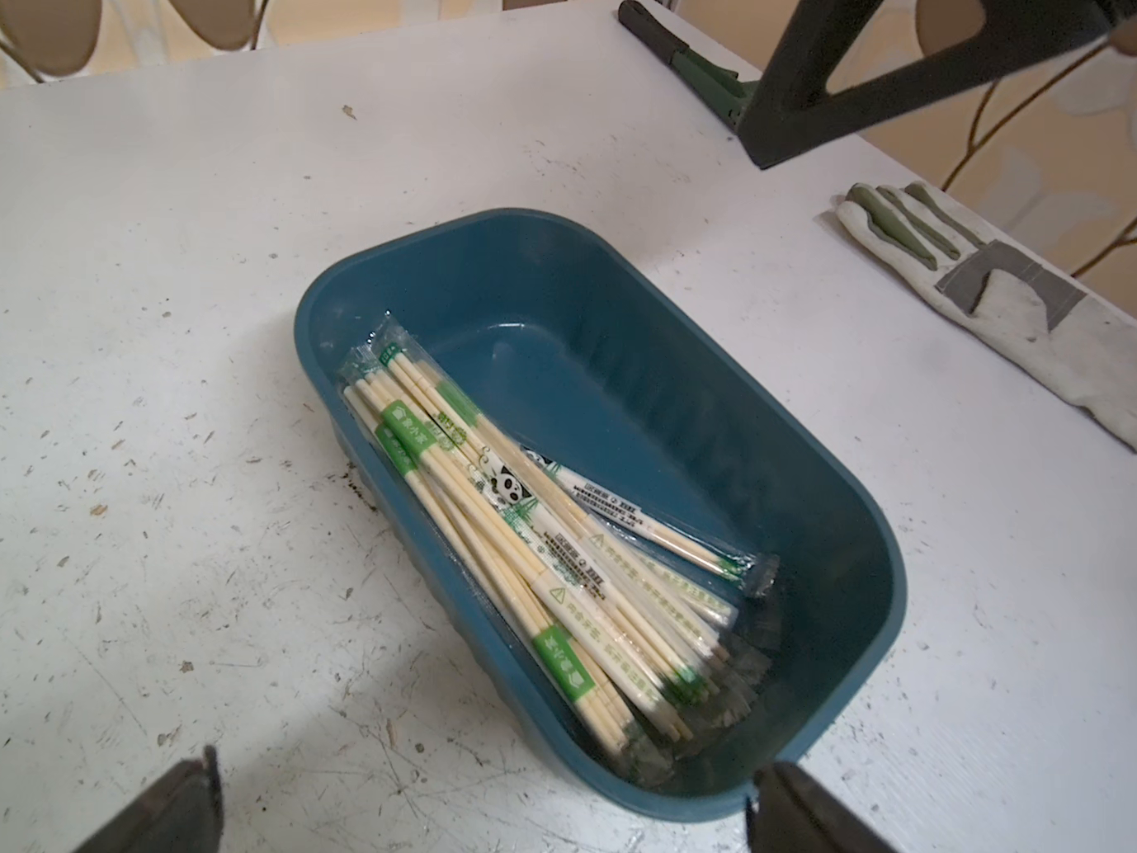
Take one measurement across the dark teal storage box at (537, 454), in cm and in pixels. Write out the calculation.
Real size ~ 26.1 cm
Edges: (343, 260), (818, 735)
Apparent size = sqrt((818 - 343)**2 + (735 - 260)**2) = 672 px
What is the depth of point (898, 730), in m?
0.24
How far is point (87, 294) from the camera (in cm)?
30.1
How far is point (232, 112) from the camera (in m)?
0.41
